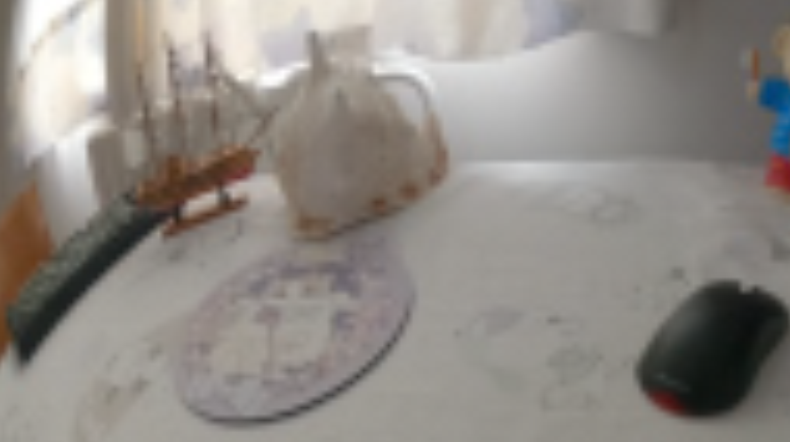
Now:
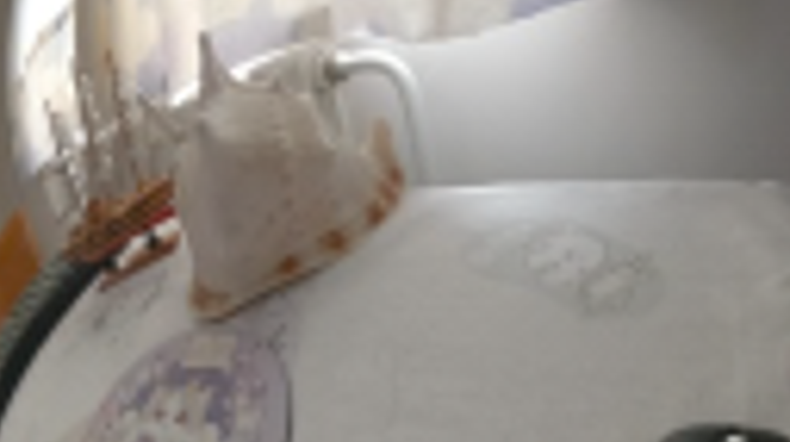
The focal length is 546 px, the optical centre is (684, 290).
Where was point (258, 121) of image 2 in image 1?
[365, 97]
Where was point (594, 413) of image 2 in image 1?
[614, 265]
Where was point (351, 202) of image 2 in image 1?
[420, 165]
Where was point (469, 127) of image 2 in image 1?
[474, 131]
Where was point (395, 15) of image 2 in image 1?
[430, 39]
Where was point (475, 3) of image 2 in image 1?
[502, 35]
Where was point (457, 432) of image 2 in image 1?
[533, 276]
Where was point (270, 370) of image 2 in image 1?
[384, 258]
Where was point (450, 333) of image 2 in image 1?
[515, 234]
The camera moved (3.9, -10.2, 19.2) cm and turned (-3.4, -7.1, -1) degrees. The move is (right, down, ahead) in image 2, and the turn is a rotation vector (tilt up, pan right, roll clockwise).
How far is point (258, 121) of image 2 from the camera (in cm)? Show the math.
Match in image 1: (365, 97)
Lens distortion: too large to triangulate
Depth by eye ≈ 26.7 cm
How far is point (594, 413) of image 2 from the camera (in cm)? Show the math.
Match in image 1: (614, 265)
Lens distortion: small
Without the rotation = (614, 265) rotated by (3.4, 7.1, 1) degrees = (683, 232)
Disparity in y = 232 - 413 = -181 px
Pixels from centre = 232 - 290 = -58 px
Depth = (focal length * move down - pixels from centre * move ahead) / disparity = (546 * (-10.2) - (-58) * 19.2) / (-181) = (-5569.2 - (-1113.6)) / (-181) = -4455.6 / (-181) = 24.6 cm
